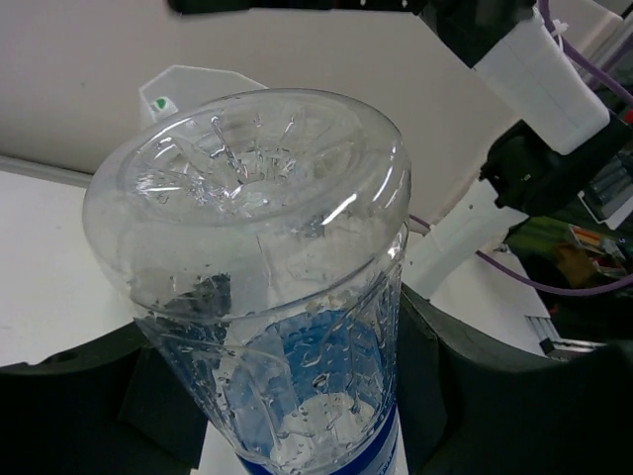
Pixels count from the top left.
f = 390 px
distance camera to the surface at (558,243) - 311.3 centimeters.
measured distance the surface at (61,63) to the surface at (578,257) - 308.9 centimeters.
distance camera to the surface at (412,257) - 56.6 centimeters.
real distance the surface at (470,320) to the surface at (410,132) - 42.0 centimeters.
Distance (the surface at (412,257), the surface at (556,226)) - 336.7 centimeters.
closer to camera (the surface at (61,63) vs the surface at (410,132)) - The surface at (61,63).
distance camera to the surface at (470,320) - 83.8 centimeters.
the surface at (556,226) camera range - 333.4 centimeters.
